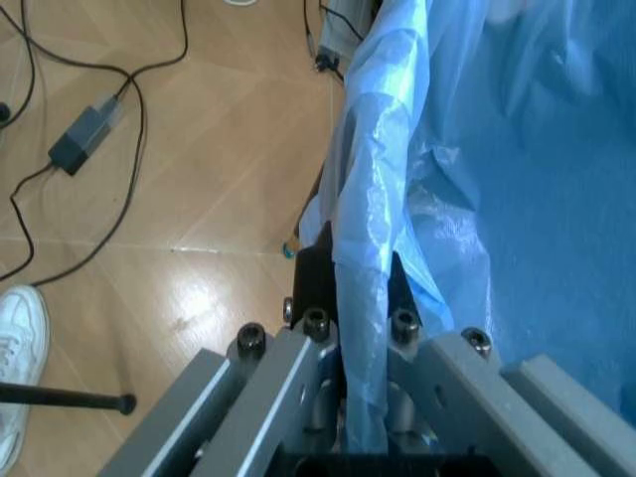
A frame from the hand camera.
> Is pixel (x=614, y=27) at less than 10 inches from the camera? Answer in JSON.
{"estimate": true}
> How far is pixel (x=157, y=200) from pixel (x=572, y=295), in inches? Roughly is fine. Answer in JSON.
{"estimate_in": 32}
> Depth reading at pixel (x=475, y=162), in inches? Roughly is fine. Answer in JSON.
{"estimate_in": 8}
